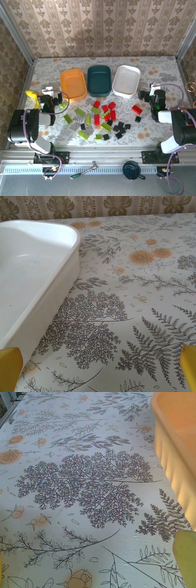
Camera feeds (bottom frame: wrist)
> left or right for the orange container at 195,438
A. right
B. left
A.
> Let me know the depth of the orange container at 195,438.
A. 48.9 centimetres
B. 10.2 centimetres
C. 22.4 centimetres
C.
